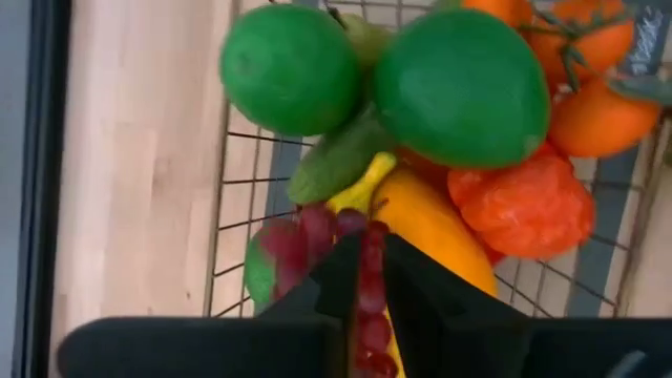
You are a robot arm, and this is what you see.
Input: From the wrist camera, does the cucumber seen at column 334, row 163 show up left or right of the gripper?
Output: left
Input: Estimate the distance from the fingertips to the green ball seen at column 290, row 74.
Output: 0.089 m
Input: Work out how far the cucumber seen at column 334, row 163 is from the camera's viewpoint.
Output: 0.201 m
